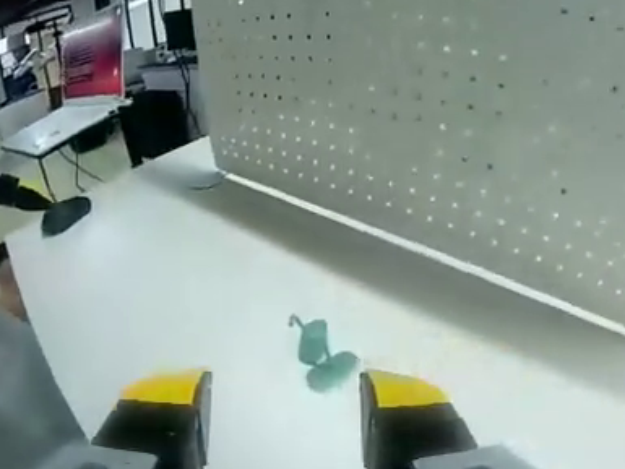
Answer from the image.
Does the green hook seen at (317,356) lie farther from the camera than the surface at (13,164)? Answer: No
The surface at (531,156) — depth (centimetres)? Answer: It's roughly 25.7 cm from the lens.
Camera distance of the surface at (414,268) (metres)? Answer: About 0.372 m.
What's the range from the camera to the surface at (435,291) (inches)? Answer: Depth: 13.4 in.
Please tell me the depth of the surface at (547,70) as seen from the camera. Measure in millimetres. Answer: 209 mm from the camera.
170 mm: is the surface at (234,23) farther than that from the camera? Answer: Yes
